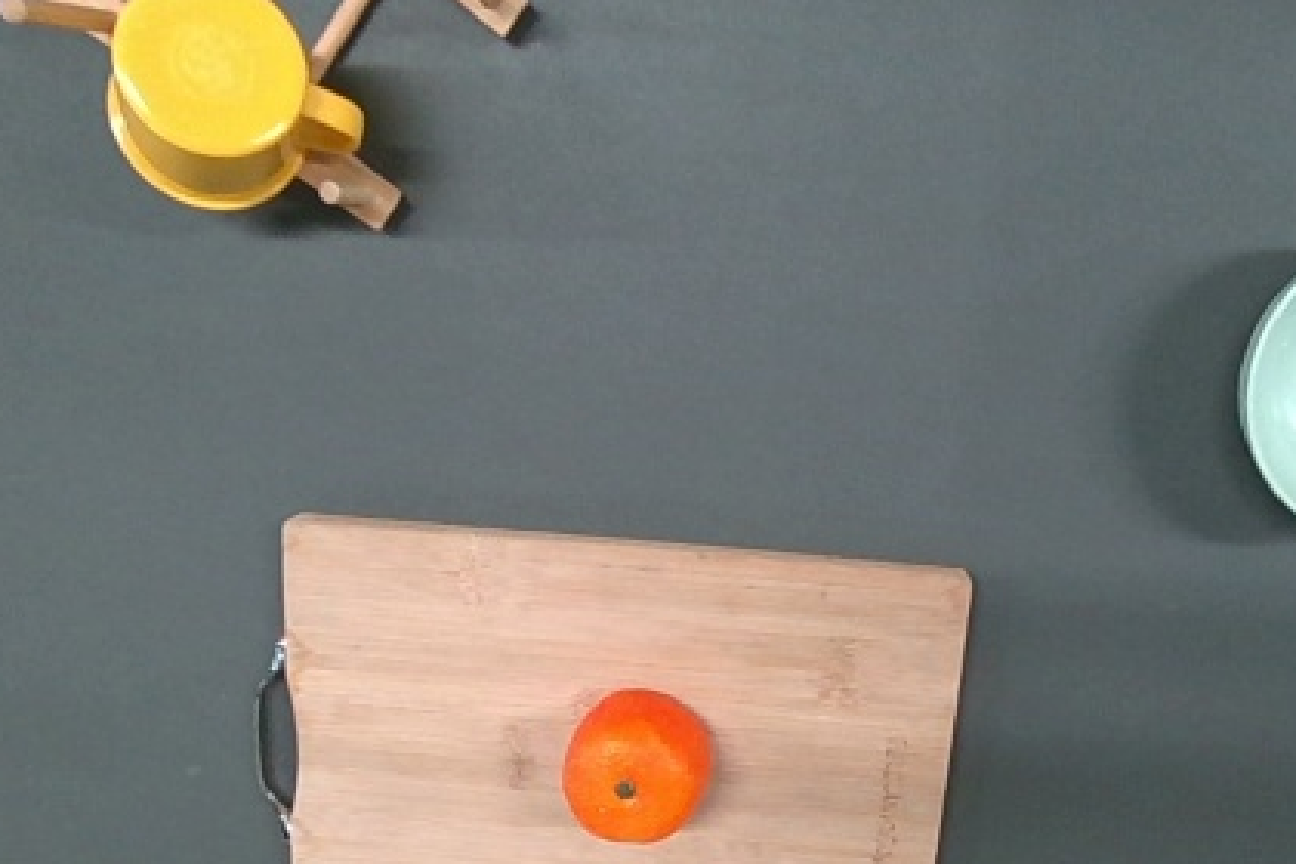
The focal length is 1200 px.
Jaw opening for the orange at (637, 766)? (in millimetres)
70 mm.
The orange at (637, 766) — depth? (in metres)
0.534 m.
